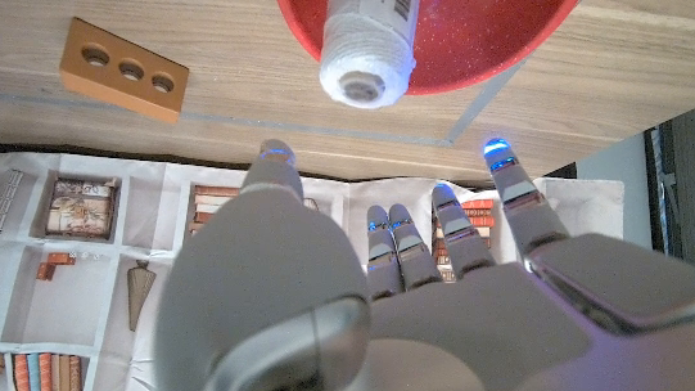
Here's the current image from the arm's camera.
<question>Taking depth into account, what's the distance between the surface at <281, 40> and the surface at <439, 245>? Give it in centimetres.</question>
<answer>48.6 cm</answer>
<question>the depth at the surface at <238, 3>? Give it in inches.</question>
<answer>9.8 in</answer>
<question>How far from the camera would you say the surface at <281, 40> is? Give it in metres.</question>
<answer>0.282 m</answer>
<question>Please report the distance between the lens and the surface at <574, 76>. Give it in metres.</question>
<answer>0.279 m</answer>
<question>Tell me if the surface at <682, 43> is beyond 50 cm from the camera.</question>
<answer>no</answer>
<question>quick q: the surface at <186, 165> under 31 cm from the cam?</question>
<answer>no</answer>
